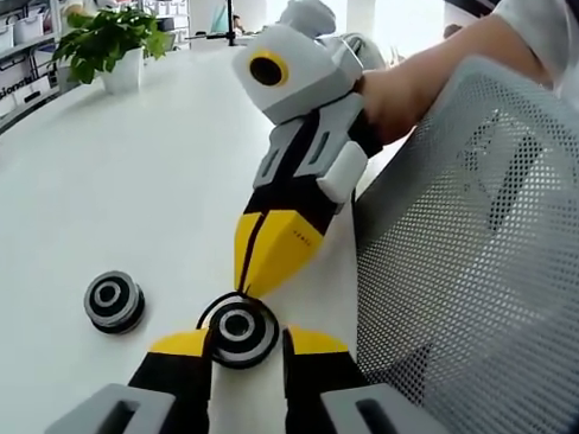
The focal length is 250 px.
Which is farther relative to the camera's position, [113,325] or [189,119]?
[189,119]

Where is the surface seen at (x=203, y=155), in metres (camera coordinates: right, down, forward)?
(-0.104, -0.076, 0.289)

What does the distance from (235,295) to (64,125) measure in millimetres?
628

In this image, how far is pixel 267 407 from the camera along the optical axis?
0.111 m

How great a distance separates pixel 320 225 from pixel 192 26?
5.618 m

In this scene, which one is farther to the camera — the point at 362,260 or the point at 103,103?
the point at 103,103

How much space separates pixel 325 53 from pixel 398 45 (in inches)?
221.40

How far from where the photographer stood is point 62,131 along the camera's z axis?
37.1cm

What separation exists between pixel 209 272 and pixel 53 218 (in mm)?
205

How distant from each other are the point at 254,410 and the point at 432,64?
0.288m

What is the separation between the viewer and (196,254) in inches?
7.21

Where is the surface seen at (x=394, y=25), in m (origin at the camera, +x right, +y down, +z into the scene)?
(2.308, -3.866, 3.702)

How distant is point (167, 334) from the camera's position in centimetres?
13.3

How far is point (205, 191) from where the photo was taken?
0.239 m

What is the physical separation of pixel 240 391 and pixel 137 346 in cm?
7.1

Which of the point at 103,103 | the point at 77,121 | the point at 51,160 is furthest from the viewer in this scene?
the point at 103,103

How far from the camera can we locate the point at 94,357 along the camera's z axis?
10.8 cm

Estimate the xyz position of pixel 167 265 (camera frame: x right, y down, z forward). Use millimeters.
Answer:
(-91, 37, 172)

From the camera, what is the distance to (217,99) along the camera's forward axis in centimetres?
46.0

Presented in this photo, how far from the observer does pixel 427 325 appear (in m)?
0.140

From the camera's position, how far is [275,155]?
0.574ft

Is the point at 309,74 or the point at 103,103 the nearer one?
the point at 309,74

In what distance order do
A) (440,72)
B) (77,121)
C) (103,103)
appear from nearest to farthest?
(440,72), (77,121), (103,103)
